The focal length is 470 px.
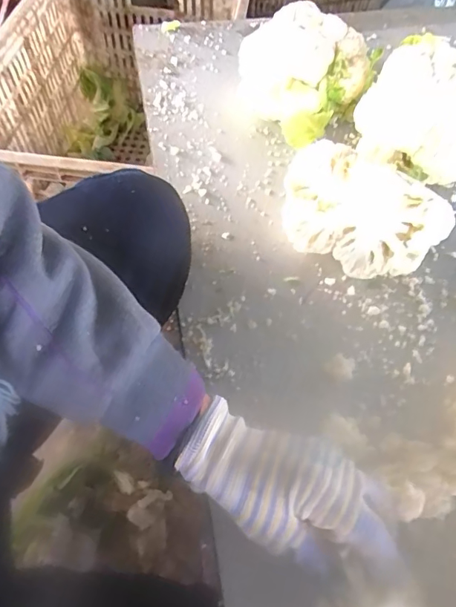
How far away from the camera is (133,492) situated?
22.68 inches

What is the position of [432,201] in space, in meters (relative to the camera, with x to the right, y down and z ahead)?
(0.170, -0.085, 0.389)

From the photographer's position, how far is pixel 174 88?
0.579 m

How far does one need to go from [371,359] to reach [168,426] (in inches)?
7.57

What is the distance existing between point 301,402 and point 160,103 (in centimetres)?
39.9

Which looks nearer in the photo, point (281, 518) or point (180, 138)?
point (281, 518)

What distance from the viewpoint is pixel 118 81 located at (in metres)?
0.985

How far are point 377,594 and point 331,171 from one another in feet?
1.073

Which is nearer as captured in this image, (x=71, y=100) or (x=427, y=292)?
(x=427, y=292)

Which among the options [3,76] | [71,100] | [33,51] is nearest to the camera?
[3,76]

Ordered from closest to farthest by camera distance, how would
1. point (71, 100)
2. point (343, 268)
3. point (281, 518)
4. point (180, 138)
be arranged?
1. point (281, 518)
2. point (343, 268)
3. point (180, 138)
4. point (71, 100)

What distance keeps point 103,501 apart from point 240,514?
0.355 meters

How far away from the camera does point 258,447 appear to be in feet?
0.956

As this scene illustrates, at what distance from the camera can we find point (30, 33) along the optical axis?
75.1 centimetres

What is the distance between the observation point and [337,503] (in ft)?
0.868

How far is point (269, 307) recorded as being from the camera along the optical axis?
0.414 metres

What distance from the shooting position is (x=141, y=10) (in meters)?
0.874

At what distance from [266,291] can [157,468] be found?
0.983ft

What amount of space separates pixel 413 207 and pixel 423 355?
12.6cm

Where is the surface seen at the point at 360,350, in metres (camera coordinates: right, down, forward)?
(0.112, 0.040, 0.401)

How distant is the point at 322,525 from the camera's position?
0.861ft

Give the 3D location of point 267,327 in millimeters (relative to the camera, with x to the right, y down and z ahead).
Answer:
(34, 20, 406)

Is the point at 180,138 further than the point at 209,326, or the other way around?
the point at 180,138
